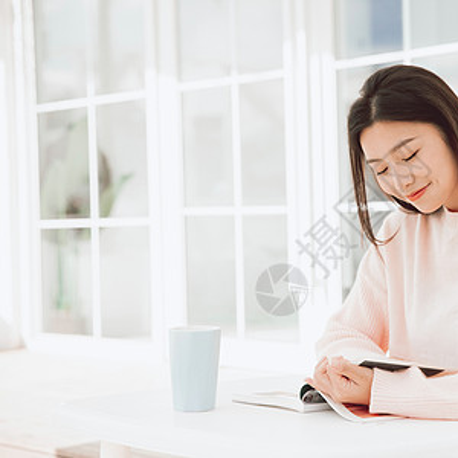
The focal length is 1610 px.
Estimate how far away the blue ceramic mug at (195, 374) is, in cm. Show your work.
Endpoints: (195, 326), (195, 412)
Real span ≈ 11.2 cm
Span in pixels = 412 − 326 = 86 px
Depth = focal length × real span / span in pixels = 1610 × 11.2 / 86 = 209.7 cm
